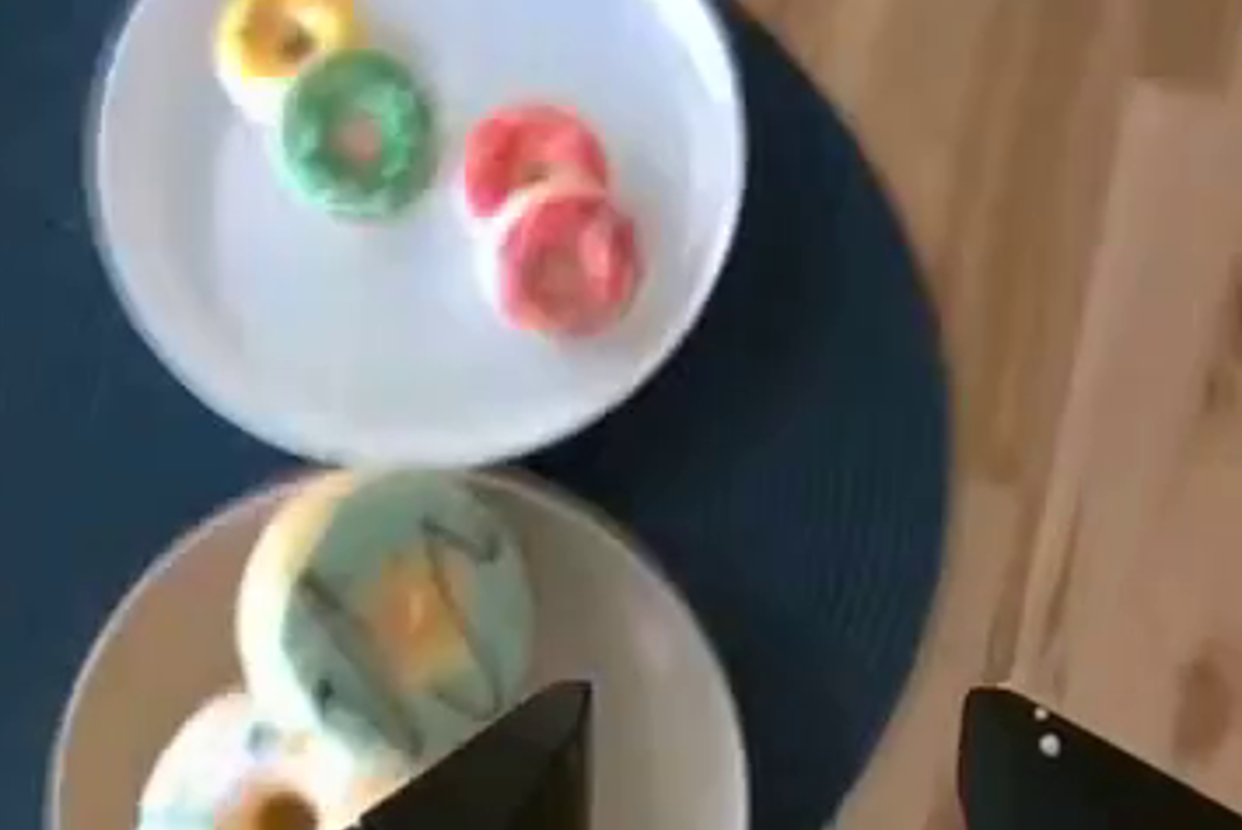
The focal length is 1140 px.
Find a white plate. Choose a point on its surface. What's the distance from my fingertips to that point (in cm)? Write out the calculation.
Where the fingertips would meet: at (802, 748), depth ≈ 11.0 cm
White plate: at (320, 323), depth ≈ 34.4 cm
Ahead = object depth - fingertip depth = 34.4 - 11.0 = 23.4 cm
Right of the fingertips ≈ -12.5 cm
Down from the fingertips ≈ -8.8 cm
Total distance = sqrt(ahead^2 + right^2 + down^2) = sqrt(23.4^2 + (-12.5)^2 + (-8.8)^2) = 28.0 cm
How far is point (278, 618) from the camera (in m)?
0.28
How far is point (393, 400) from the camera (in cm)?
33.8
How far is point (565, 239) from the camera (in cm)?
33.0
